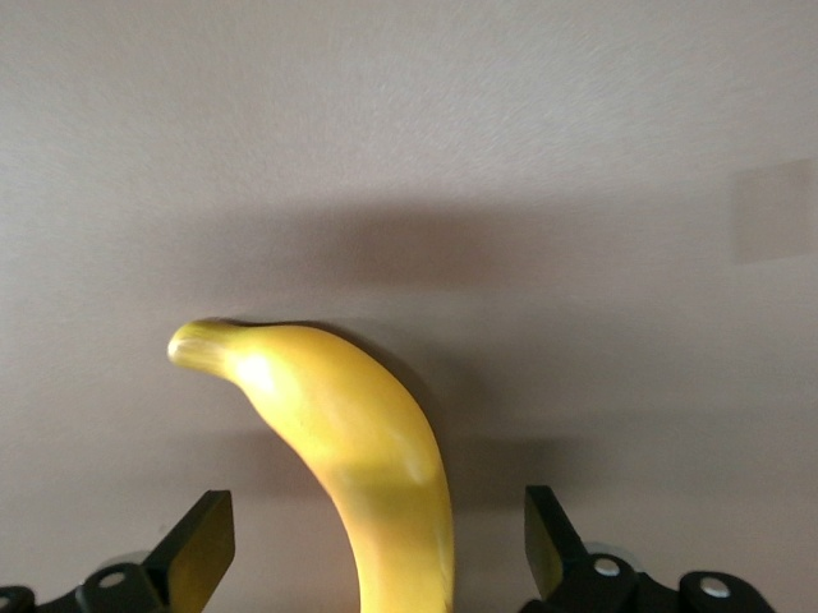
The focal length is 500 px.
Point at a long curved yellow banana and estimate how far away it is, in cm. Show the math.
Location: (330, 401)
Endpoints: (251, 325), (452, 590)
Size in the image = √((452 - 251)² + (590 - 325)²) = 333 px
Actual size ≈ 10.7 cm
Distance = focal length · actual size / size in the image = 500 · 10.7 / 333 = 16.1 cm
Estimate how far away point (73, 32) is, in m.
0.15
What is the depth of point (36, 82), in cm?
15.9
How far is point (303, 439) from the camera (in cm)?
15.0
